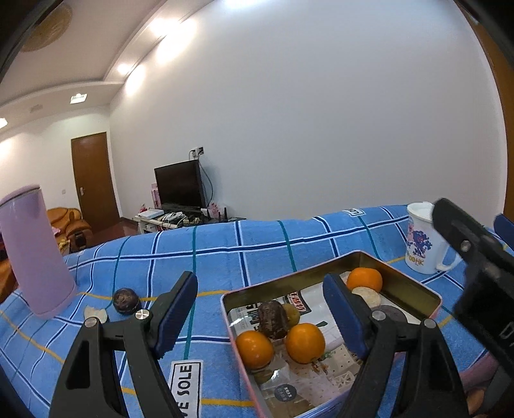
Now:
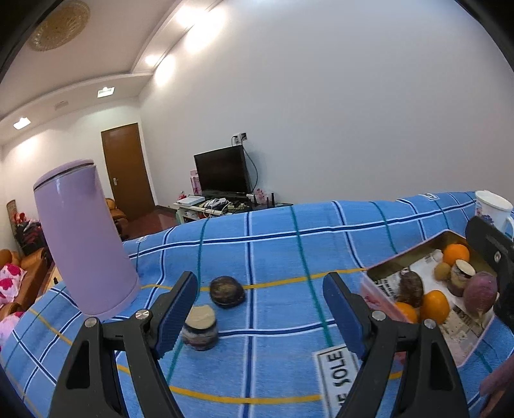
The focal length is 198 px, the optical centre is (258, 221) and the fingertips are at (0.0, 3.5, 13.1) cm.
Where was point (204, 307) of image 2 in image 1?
[101, 310]
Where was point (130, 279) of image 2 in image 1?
[68, 286]
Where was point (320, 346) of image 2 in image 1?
[178, 357]
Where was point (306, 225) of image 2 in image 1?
[203, 245]
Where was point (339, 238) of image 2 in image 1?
[232, 259]
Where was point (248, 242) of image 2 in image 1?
[152, 259]
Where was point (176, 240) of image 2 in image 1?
[102, 254]
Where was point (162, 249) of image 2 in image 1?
[92, 263]
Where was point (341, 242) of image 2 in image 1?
[235, 263]
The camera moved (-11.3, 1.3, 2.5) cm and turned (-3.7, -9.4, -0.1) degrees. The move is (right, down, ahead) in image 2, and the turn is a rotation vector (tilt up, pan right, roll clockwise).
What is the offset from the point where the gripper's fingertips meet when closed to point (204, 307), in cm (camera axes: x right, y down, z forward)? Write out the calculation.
Match in image 1: (101, 310)
Lens distortion: too large to triangulate
Depth ≈ 18.5 cm
Right of the camera ≈ -5.6 cm
Down from the camera ≈ 8.8 cm
From the fingertips = (right, down, depth) - fingertips = (-5.6, 8.8, 18.5) - (0.0, 3.5, 13.1) = (-5.6, 5.3, 5.4) cm
Would closing now pinch that exact spot? no
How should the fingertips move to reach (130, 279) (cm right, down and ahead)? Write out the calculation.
Match in image 1: (68, 286)
Lens distortion: too large to triangulate
Depth ≈ 25.8 cm
Right of the camera ≈ -20.5 cm
Down from the camera ≈ 9.2 cm
From the fingertips = (right, down, depth) - fingertips = (-20.5, 9.2, 25.8) - (0.0, 3.5, 13.1) = (-20.5, 5.7, 12.7) cm
Would closing now pinch that exact spot? no
